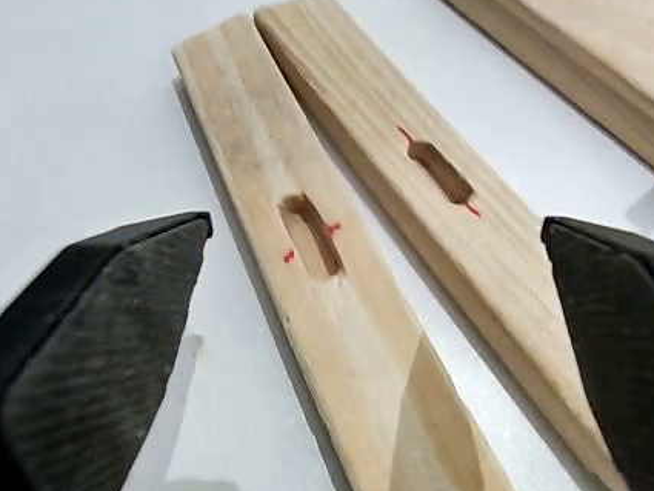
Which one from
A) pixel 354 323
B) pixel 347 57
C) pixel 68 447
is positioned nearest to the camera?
pixel 68 447

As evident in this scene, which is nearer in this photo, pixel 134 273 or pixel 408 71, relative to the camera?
pixel 134 273

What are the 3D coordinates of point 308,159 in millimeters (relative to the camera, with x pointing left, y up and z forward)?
(6, 30, 162)

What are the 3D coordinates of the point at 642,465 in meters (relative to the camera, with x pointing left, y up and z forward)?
(-0.043, -0.030, 0.062)

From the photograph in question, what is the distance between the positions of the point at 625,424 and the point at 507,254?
83 mm

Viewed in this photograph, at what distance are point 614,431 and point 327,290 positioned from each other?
0.278 feet

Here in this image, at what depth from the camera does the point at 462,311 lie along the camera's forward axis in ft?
0.504

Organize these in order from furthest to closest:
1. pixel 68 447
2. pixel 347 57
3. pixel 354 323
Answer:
pixel 347 57 > pixel 354 323 > pixel 68 447

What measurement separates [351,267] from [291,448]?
0.178 ft

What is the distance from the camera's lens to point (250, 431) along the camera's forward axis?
0.464 ft

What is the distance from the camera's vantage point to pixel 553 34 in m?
0.180

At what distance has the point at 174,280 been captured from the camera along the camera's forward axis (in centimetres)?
8.8

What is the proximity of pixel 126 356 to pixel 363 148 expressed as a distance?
4.41 inches

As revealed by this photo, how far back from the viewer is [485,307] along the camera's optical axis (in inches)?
5.46

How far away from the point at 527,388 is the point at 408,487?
4.8 centimetres

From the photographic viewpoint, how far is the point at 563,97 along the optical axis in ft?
0.622

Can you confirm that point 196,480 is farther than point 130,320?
Yes

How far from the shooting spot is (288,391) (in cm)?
14.6

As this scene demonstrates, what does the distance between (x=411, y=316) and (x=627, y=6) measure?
163 millimetres

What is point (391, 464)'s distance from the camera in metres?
0.119

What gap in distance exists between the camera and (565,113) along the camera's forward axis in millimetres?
186

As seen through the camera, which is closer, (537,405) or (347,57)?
(537,405)

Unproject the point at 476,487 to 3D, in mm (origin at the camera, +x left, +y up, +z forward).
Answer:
(-37, -59, 115)
